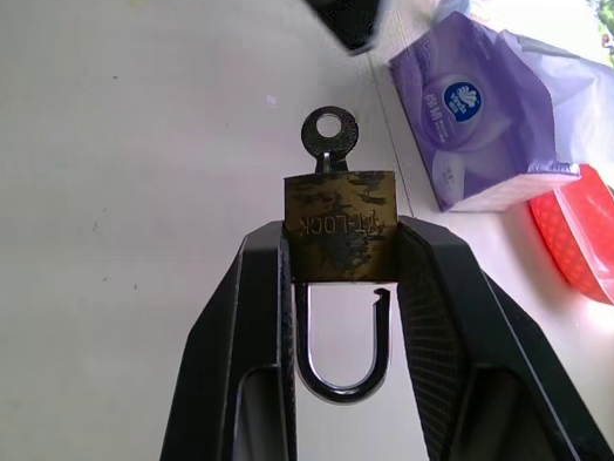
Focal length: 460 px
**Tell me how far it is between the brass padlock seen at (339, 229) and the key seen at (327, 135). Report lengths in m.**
About 0.029 m.

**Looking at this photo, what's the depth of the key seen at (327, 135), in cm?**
About 11.1 cm.

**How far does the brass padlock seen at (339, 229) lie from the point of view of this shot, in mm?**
About 93 mm.

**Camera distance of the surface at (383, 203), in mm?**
About 96 mm.

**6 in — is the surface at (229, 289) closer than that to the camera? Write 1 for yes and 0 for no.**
1

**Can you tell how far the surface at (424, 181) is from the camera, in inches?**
About 12.0 in.

